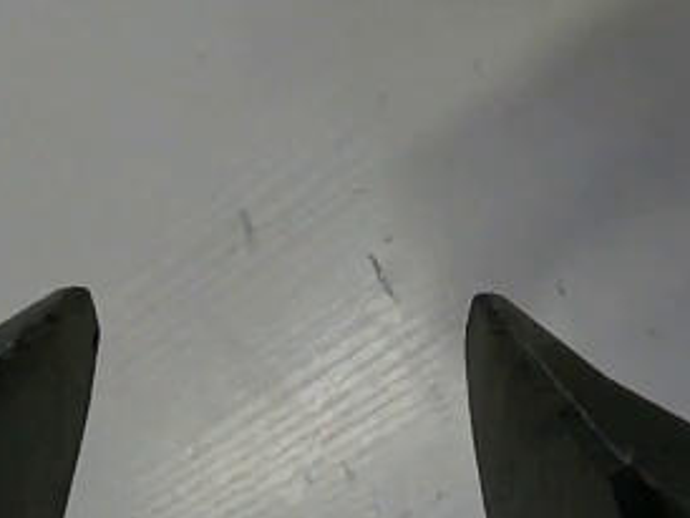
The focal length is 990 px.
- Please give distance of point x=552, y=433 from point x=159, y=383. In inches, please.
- 7.3 in
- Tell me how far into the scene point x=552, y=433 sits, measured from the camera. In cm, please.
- 9.6 cm
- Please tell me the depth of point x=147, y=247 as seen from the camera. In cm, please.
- 26.3 cm
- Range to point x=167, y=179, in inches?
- 10.2 in
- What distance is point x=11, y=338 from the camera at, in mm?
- 119 mm
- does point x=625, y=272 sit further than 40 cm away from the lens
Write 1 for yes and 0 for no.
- 0
